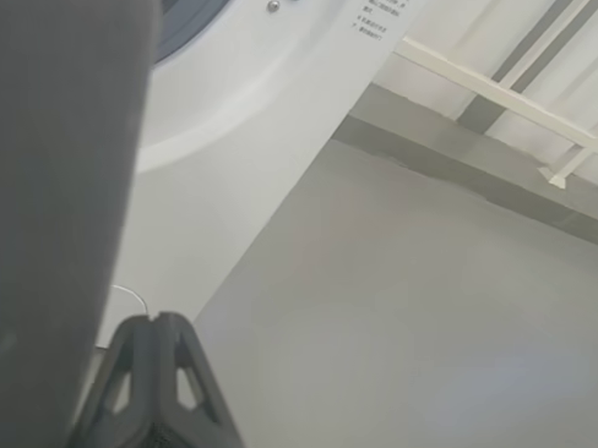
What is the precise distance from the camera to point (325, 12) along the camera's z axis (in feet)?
1.395

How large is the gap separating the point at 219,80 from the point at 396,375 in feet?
2.057

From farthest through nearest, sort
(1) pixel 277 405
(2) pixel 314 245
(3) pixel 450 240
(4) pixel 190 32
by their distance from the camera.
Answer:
(3) pixel 450 240
(2) pixel 314 245
(1) pixel 277 405
(4) pixel 190 32

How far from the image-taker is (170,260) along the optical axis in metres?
0.543

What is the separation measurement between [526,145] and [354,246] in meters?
0.851

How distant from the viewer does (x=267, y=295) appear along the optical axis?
90.4 cm

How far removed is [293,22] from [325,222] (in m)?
0.732

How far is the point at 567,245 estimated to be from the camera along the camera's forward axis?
1731mm

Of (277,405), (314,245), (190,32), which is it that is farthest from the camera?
(314,245)

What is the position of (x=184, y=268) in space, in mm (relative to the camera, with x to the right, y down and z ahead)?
(-105, 43, 553)

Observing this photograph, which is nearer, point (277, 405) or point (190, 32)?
point (190, 32)

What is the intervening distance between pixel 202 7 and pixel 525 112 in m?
1.365

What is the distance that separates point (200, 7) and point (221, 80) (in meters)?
0.054

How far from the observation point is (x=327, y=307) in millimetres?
968

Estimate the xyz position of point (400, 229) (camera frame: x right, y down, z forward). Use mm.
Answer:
(196, 13, 1281)

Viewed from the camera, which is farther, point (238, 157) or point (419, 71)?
point (419, 71)

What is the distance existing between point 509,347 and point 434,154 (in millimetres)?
516

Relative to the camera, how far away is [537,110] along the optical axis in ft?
5.330

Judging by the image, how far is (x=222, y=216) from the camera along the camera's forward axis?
52.1 centimetres

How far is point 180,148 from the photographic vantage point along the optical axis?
474 mm

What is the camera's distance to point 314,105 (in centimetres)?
46.7

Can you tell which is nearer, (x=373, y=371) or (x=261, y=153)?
(x=261, y=153)

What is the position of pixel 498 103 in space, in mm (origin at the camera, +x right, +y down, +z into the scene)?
(476, -293, 1601)
